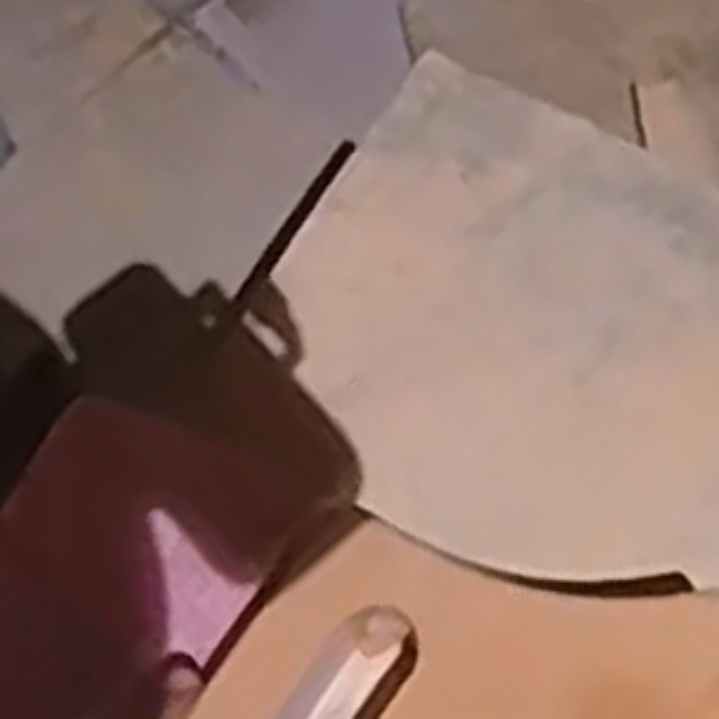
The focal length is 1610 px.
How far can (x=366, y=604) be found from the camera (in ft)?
1.705

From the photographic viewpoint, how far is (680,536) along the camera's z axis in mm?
578

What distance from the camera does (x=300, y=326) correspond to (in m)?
0.613

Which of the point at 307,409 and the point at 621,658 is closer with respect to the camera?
the point at 621,658

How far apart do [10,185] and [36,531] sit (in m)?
0.595

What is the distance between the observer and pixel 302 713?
0.543 metres

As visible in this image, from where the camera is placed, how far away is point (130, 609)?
1.861ft

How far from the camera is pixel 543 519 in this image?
58.5 centimetres

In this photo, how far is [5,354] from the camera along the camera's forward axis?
0.990 m

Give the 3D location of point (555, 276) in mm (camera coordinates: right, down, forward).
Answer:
(75, -32, 616)

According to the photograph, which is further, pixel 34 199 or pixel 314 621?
pixel 34 199

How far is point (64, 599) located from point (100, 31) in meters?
0.679

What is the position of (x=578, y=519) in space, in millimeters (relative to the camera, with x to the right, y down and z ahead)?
(79, 58, 584)

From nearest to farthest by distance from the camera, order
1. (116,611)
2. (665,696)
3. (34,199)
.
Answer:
(665,696) < (116,611) < (34,199)

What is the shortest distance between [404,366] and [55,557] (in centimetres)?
14.1

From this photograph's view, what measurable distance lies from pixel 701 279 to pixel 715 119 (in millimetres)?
512

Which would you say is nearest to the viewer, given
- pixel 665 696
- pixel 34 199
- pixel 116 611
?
pixel 665 696

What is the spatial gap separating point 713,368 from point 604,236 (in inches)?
2.67

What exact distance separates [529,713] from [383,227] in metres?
0.206

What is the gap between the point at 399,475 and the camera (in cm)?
59.2

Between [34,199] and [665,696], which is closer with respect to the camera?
[665,696]

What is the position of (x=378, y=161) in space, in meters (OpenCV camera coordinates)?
(0.007, -0.079, 0.636)

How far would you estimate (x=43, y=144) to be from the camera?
1.139 metres
